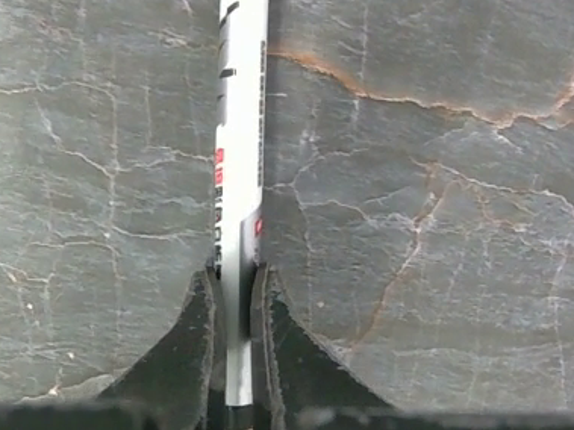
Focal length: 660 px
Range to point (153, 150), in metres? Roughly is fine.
About 0.14 metres.
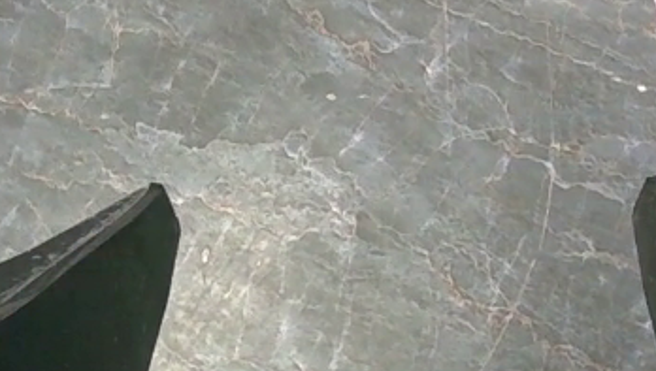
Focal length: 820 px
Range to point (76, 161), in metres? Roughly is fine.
About 0.33 metres.
